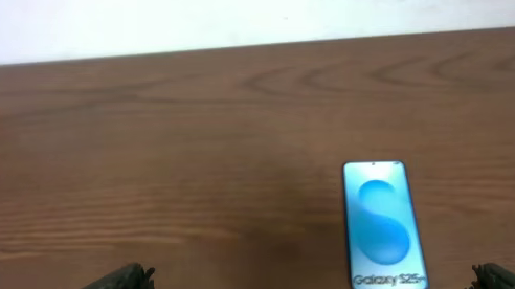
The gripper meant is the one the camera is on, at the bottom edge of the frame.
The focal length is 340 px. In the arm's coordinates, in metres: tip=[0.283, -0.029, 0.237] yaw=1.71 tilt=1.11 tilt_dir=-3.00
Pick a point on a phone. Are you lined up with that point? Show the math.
Phone: pixel (386, 263)
Spot straight below the gripper: below the picture
Error right in the picture ≈ 0.079 m
Error up in the picture ≈ 0.098 m
Picture right, in the arm's axes = (cos(yaw), sin(yaw)) = (cos(1.71), sin(1.71)) = (-0.139, 0.990)
Picture up, in the arm's axes = (-sin(yaw), cos(yaw)) = (-0.990, -0.139)
Move = error right × picture right + error up × picture up = 0.079 × (-0.139, 0.990) + 0.098 × (-0.990, -0.139) = (-0.108, 0.065) m
Target = tip + move = (0.283, -0.029) + (-0.108, 0.065) = (0.175, 0.036) m
Length of the move = √((-0.108)² + 0.065²) = 0.126 m
Lined up (within 0.02 m)? 0.126 ≥ 0.02, so no
